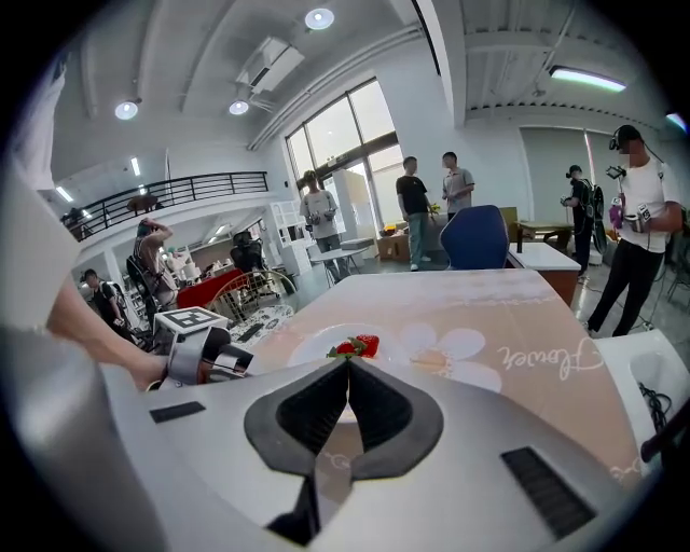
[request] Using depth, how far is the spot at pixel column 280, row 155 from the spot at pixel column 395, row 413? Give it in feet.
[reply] 20.8 feet
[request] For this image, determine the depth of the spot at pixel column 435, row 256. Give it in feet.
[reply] 9.3 feet
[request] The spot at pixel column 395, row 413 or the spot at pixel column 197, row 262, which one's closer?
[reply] the spot at pixel column 395, row 413
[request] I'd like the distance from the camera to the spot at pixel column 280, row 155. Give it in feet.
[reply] 14.5 feet
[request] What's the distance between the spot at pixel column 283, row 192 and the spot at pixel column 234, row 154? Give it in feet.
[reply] 7.1 feet
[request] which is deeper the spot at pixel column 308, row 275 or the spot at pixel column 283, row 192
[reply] the spot at pixel column 283, row 192
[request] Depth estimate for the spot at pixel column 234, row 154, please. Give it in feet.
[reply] 13.0 feet
